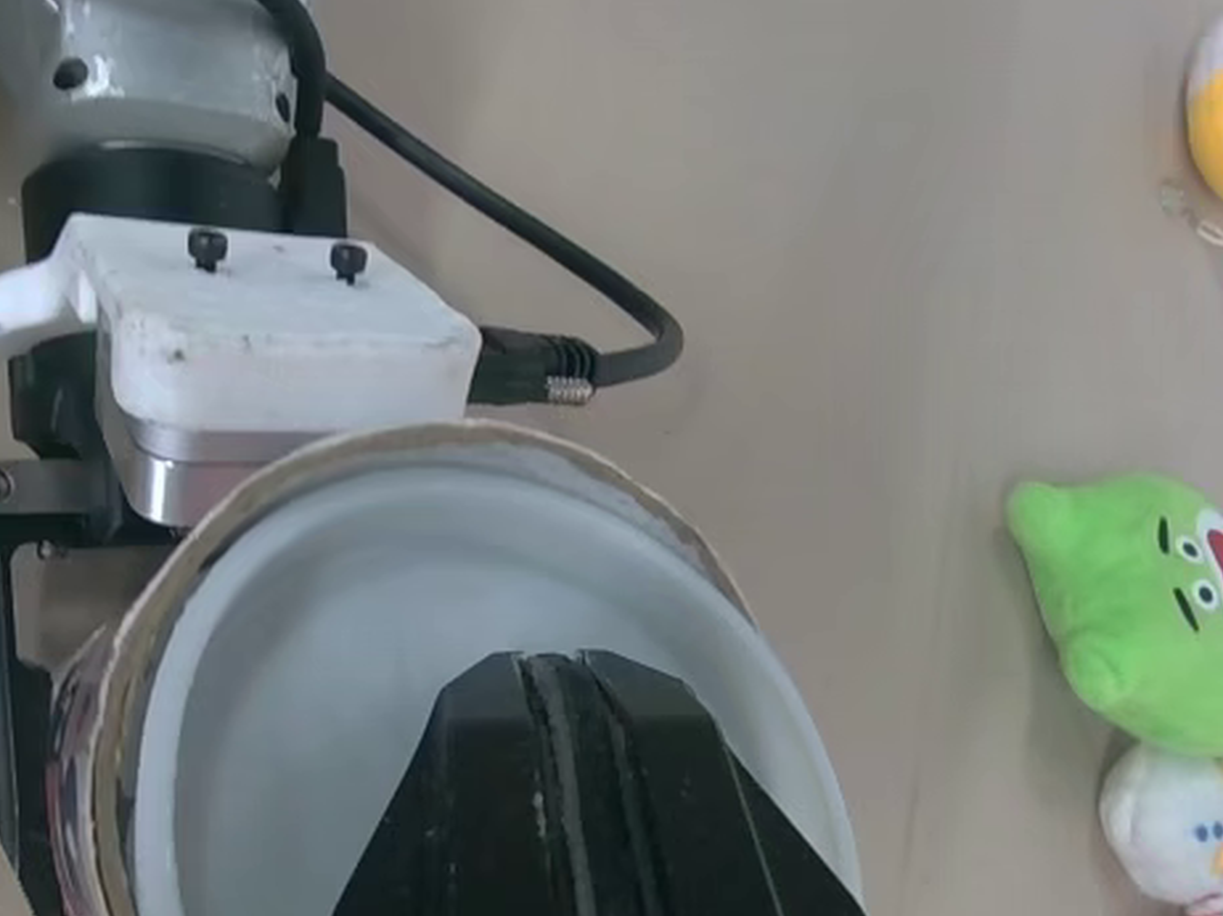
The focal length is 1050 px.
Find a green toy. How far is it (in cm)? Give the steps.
Position in the image: (1171, 647)
Endpoints: (1106, 482), (1213, 756)
Size in pixels = sqrt((1213 - 1106)^2 + (756 - 482)^2) = 294 px
Real size: about 9.6 cm
Distance = focal length * real size / size in pixels = 1050 * 9.6 / 294 = 34.3 cm
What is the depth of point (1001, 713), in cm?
34.7
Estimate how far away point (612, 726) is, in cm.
8.0
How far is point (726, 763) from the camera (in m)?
0.071
